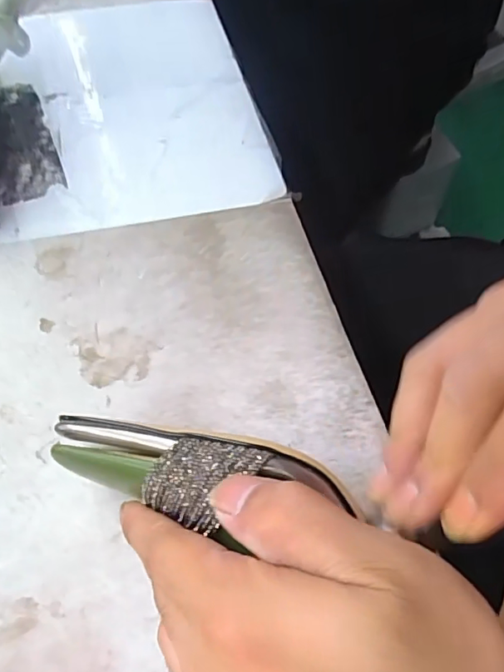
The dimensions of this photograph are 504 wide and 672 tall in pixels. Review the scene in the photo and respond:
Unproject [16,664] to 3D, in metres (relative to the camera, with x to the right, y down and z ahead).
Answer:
(-0.107, 0.148, 0.203)

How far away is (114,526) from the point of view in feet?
0.783

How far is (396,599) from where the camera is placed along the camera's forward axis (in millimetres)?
118

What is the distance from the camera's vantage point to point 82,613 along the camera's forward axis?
216 millimetres

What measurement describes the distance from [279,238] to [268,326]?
0.190 ft

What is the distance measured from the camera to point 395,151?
79.2 cm

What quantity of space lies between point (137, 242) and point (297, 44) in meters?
0.432

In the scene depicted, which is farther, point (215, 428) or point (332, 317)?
point (332, 317)

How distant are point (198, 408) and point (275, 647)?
0.534ft

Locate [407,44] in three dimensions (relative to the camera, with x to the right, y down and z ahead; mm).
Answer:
(175, -299, 686)

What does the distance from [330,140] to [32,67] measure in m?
0.456

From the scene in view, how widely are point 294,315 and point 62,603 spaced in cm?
18.9

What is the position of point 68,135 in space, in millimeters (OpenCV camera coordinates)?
(-110, -108, 362)

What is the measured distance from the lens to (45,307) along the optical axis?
11.89 inches

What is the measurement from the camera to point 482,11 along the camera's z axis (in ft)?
2.246

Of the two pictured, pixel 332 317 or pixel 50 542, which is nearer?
pixel 50 542

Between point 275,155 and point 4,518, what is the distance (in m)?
0.265

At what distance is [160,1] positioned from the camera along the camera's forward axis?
0.420 meters

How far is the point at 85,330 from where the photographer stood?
0.295 metres

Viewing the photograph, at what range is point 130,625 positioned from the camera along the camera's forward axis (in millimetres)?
215
